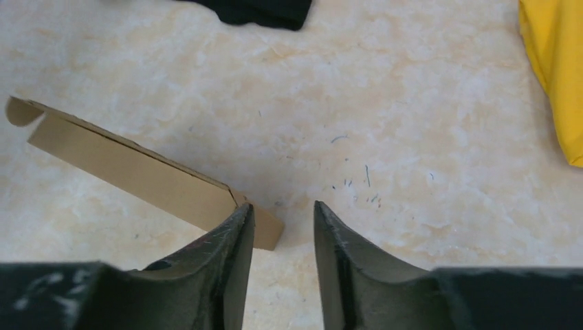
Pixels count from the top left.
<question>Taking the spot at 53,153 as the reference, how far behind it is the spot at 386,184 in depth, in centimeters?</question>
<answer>Something like 8.0 cm.</answer>
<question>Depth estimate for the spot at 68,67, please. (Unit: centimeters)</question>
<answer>Depth: 45.6 cm.</answer>
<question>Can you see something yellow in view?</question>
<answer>Yes, there is something yellow at the right edge of the view.</answer>
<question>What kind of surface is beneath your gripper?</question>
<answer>It is a pale, mottled surface that looks like stone.</answer>
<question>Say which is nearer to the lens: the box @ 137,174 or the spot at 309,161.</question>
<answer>The nearer one is the box @ 137,174.</answer>
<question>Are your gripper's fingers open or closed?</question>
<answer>They are open, with a gap between the two fingertips.</answer>
